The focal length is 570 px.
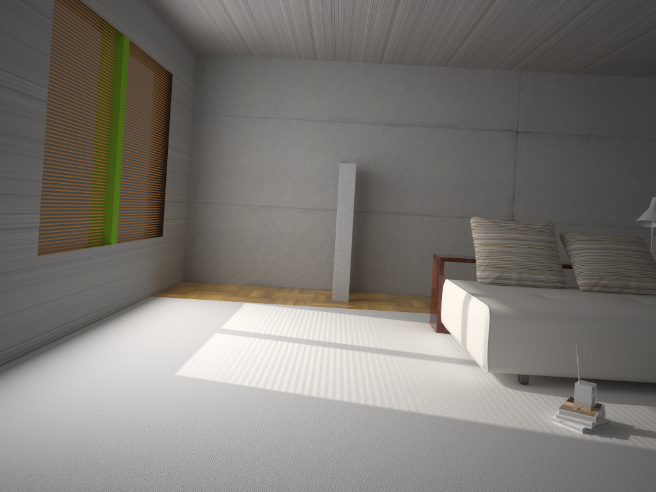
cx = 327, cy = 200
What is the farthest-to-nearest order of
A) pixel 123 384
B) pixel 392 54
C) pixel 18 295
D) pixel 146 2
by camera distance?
pixel 392 54, pixel 146 2, pixel 18 295, pixel 123 384

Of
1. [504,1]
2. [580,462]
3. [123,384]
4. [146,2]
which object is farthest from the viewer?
[146,2]

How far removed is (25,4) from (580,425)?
413 centimetres

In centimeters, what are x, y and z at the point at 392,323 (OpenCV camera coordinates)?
(65, 123, 568)

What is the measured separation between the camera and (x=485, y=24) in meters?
5.97

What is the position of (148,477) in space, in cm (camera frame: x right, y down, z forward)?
(-72, 110, 226)

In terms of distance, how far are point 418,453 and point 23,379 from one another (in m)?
2.33

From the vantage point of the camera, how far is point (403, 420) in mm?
3039

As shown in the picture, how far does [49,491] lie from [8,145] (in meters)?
2.21

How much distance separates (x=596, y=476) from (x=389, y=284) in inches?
207

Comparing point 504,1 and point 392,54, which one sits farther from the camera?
point 392,54

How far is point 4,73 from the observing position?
11.2ft

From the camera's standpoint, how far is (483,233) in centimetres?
525

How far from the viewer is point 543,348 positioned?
3738 mm

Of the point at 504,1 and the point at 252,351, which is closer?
the point at 252,351

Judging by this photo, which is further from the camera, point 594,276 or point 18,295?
point 594,276

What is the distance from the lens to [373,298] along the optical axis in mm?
7190

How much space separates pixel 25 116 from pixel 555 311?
372 cm

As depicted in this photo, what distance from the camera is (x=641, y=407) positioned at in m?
3.50

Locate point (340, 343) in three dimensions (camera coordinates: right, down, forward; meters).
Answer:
(0.10, 1.18, 4.69)

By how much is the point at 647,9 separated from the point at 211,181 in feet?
17.9

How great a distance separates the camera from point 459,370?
4.09 meters

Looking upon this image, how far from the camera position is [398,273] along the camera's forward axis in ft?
25.4
